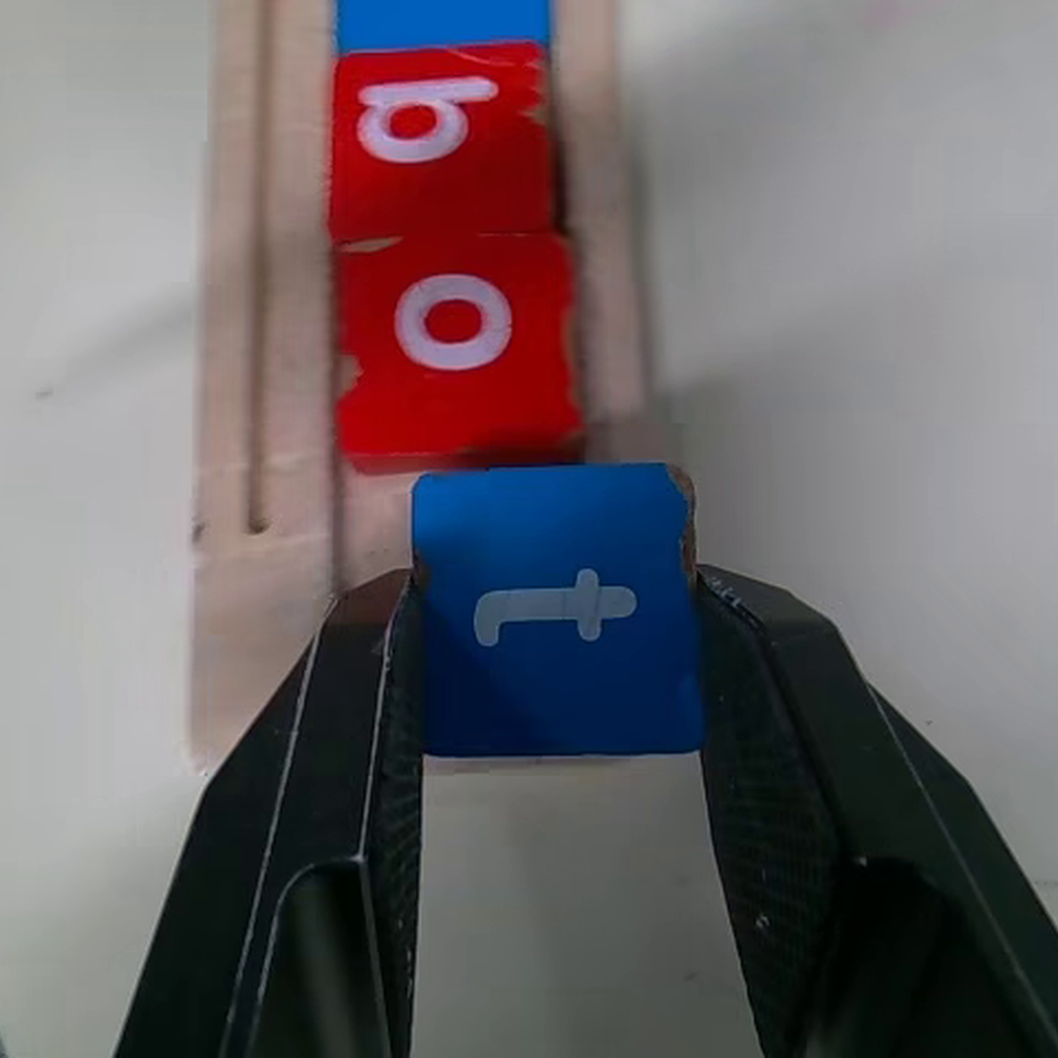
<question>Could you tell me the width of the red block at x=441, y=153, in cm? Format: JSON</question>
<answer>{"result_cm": 3.2}</answer>
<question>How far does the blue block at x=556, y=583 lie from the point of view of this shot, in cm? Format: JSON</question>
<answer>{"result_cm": 9.5}</answer>
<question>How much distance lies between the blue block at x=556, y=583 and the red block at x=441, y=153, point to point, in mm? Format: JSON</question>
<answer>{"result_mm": 72}</answer>
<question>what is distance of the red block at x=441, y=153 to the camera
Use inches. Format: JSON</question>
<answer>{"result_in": 5.1}</answer>
